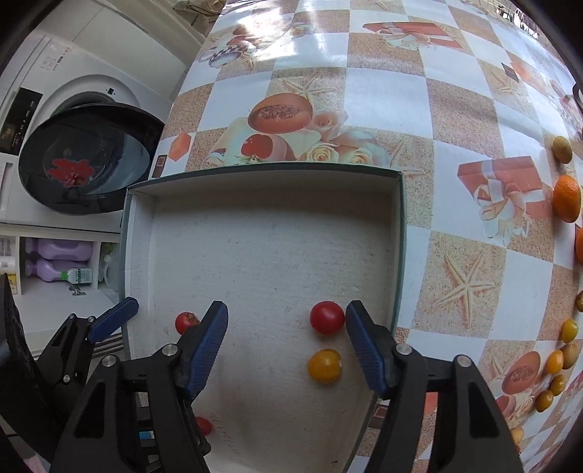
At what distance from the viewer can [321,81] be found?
14.1 cm

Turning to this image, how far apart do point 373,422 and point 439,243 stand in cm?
13.8

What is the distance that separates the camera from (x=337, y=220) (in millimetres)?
134

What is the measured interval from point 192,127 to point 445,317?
0.854ft

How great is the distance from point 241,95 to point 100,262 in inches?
35.02

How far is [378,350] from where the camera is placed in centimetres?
7.5

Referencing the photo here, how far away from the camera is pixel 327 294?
134 millimetres

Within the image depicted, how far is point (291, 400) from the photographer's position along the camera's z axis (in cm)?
13.7

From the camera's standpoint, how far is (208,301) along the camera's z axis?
6.32 inches

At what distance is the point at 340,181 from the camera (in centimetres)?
11.9

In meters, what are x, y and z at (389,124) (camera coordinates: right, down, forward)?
(0.071, -0.085, 0.125)

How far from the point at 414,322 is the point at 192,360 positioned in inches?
4.92

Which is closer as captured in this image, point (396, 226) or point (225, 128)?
point (396, 226)

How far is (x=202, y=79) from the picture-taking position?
0.602 feet

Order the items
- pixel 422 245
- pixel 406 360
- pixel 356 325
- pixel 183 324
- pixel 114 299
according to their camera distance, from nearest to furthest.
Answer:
pixel 406 360
pixel 356 325
pixel 422 245
pixel 183 324
pixel 114 299

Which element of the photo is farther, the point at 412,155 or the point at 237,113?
the point at 237,113

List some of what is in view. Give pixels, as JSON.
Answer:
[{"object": "tablecloth", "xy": [321, 40]}]

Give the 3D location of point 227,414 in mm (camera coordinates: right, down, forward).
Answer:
(-52, 147, 154)
